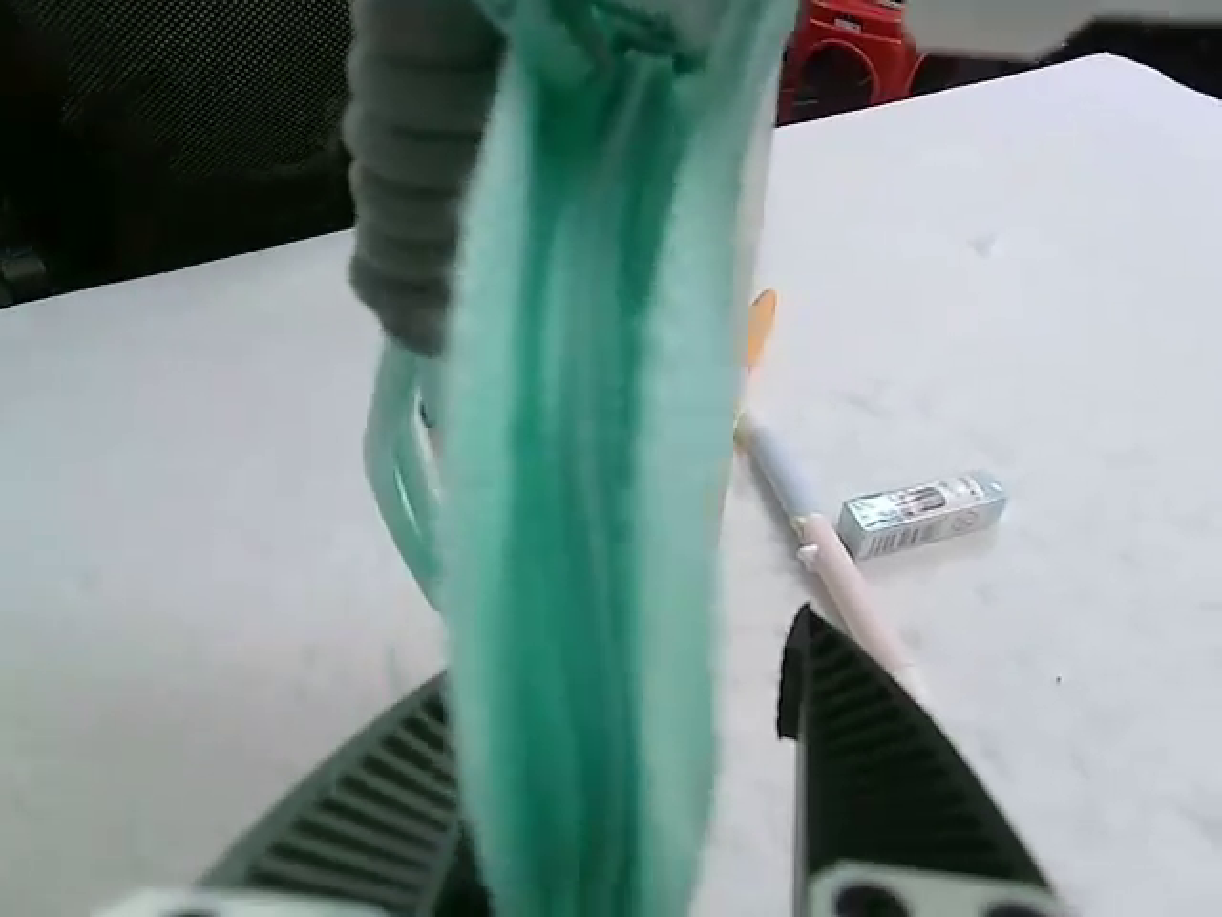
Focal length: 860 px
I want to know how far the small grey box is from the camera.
~0.305 meters

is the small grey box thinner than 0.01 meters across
No

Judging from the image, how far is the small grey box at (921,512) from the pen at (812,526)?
~0.038 meters

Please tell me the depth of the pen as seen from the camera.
~0.307 meters

